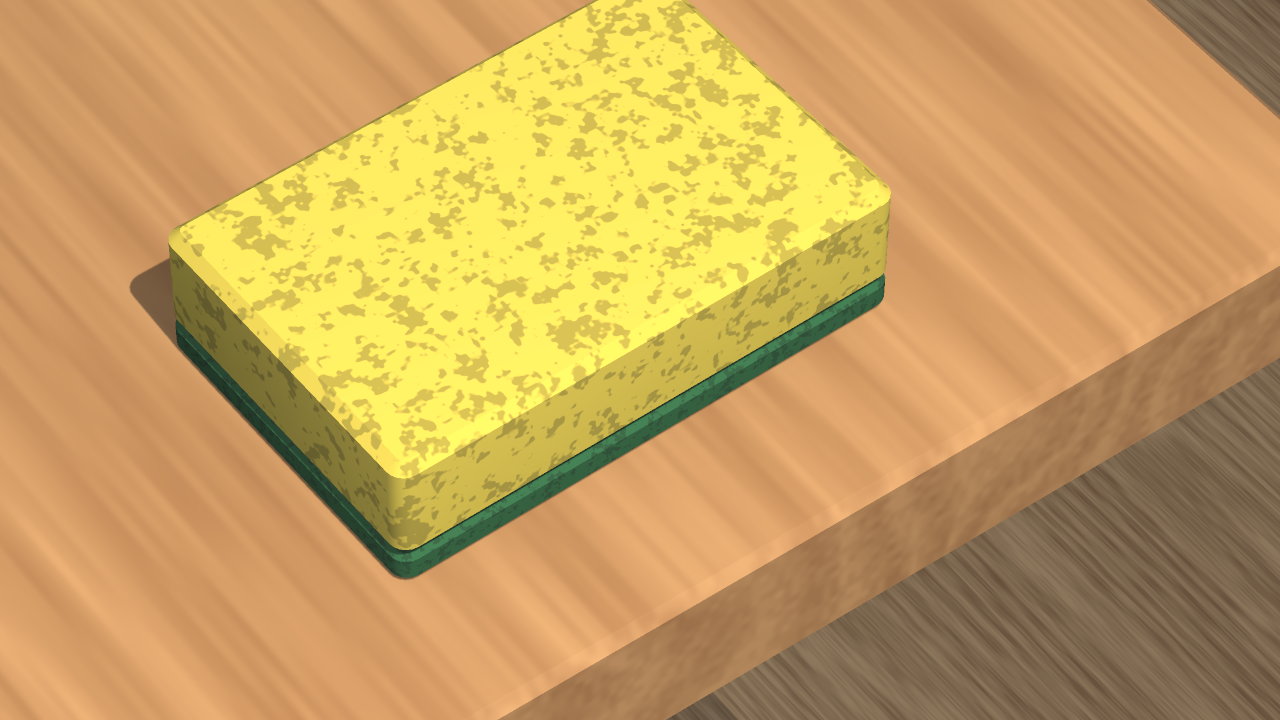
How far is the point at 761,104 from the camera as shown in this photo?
879 mm

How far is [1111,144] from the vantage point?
912 mm

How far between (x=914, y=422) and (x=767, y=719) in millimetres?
993

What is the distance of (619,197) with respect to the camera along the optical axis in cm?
86.6

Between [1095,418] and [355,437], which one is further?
[1095,418]

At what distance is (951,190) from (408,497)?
12.5cm

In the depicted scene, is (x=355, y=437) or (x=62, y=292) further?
(x=62, y=292)

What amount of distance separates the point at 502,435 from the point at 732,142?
2.74 inches

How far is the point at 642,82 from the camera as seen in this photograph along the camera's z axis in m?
0.882

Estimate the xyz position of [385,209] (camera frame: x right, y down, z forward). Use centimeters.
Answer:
(-4.1, -2.4, 86.3)

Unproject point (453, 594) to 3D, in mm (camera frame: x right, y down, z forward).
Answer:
(-30, 37, 847)

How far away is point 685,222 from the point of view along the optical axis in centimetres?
86.2

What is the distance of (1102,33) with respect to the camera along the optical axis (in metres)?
0.930

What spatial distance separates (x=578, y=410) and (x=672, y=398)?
0.078ft

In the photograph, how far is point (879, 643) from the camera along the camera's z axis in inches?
74.02

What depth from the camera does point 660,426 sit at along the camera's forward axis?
2.844 ft
